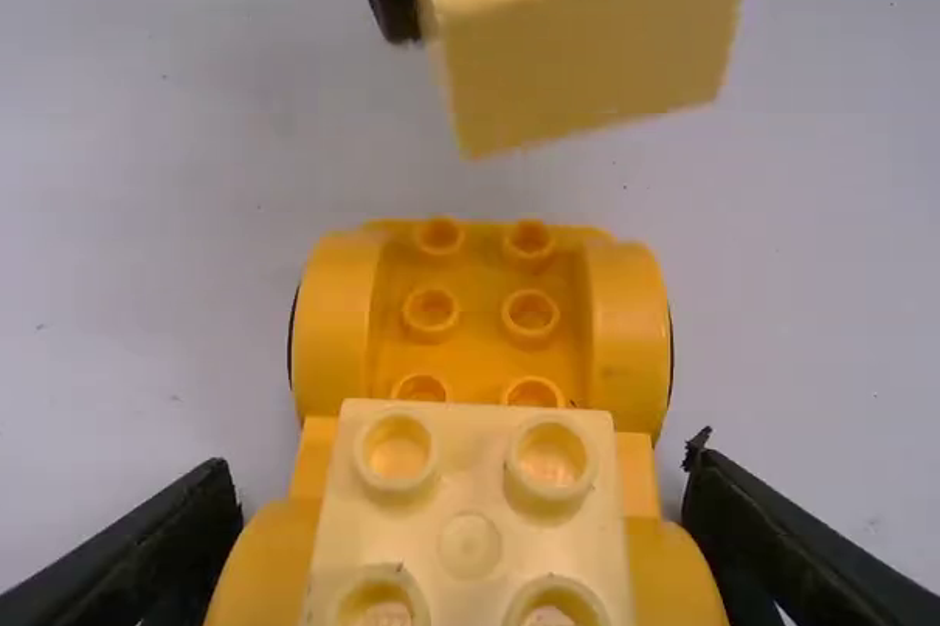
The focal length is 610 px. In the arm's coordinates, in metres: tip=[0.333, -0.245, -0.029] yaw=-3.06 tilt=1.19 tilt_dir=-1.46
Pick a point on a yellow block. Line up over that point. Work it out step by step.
Yellow block: at (470, 549)
Spot straight below the gripper: (460, 487)
Offset right in the image ≈ 0.003 m
Offset up in the image ≈ -0.018 m
Image right, in the arm's axes = (cos(yaw), sin(yaw)) = (cos(-3.06), sin(-3.06)) = (-0.997, -0.082)
Image up, in the arm's axes = (-sin(yaw), cos(yaw)) = (0.082, -0.997)
Move = offset right · image right + offset up · image up = 0.003 · (-0.997, -0.082) + (-0.018) · (0.082, -0.997) = (-0.004, 0.018) m
Target = tip + move = (0.333, -0.245) + (-0.004, 0.018) = (0.329, -0.227) m
Length of the move = √((-0.004)² + 0.018²) = 0.018 m
Lined up already (within 0.02 m)? 0.018 < 0.02, so yes
